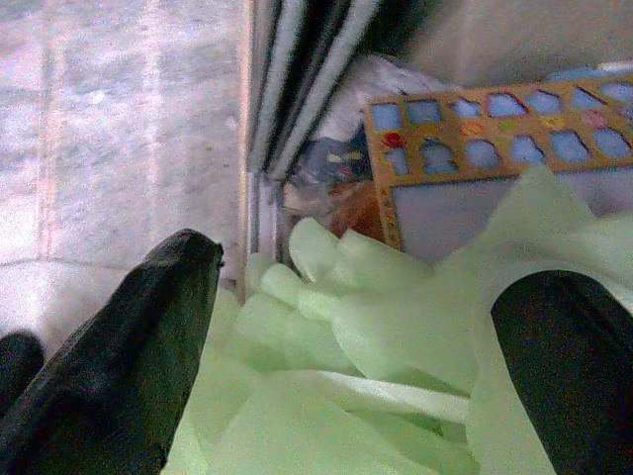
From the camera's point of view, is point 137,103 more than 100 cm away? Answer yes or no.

No.

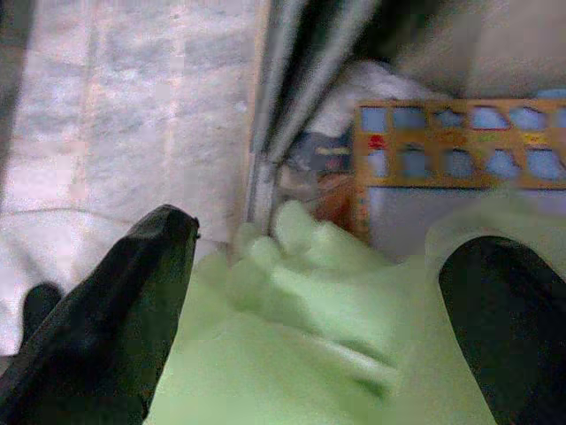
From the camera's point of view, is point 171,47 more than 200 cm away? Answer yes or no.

No.

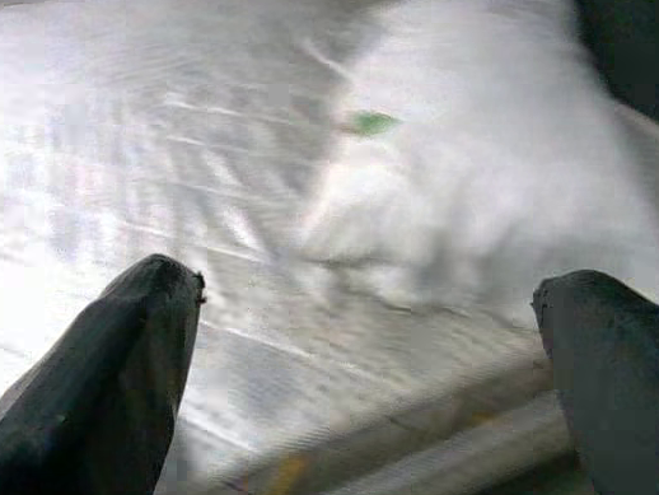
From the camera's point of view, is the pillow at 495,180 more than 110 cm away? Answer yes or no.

No.

